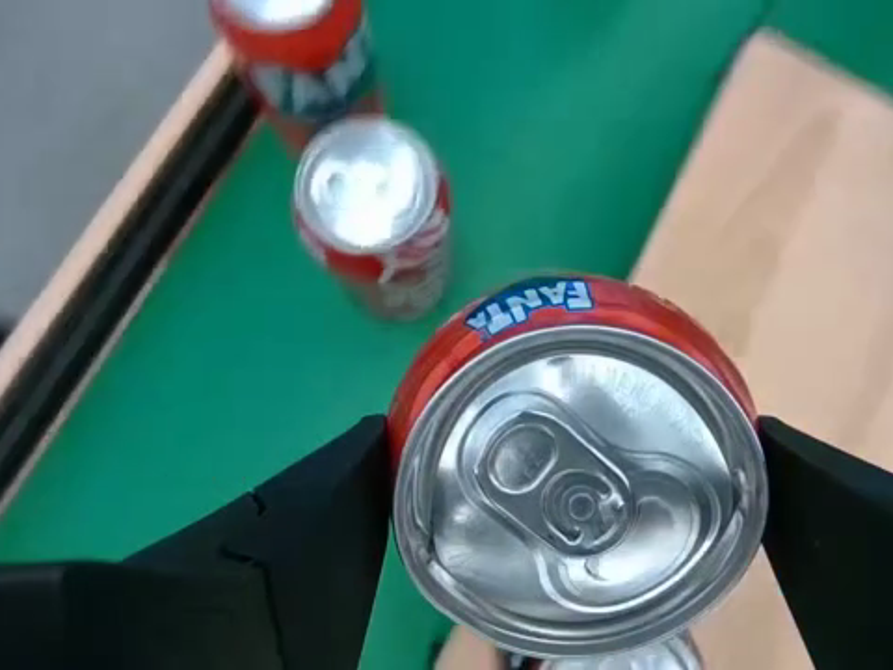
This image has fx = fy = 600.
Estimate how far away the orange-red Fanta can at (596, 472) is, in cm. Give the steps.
True size ≈ 5.2 cm
Opposite edges: (395, 472), (765, 472)
Size in pixels = 765 - 395 = 370 px
Distance from the camera = focal length · true size / size in pixels = 600 · 5.2 / 370 = 8.4 cm
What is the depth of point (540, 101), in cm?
38.0
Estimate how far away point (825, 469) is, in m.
0.082
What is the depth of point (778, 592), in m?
0.301
